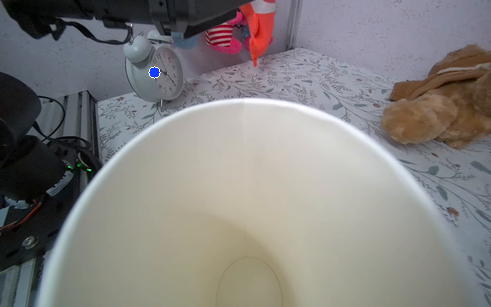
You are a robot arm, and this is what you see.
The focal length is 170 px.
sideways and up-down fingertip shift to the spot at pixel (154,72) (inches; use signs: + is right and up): (-7.2, +2.6)
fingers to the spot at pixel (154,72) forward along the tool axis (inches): 12.3
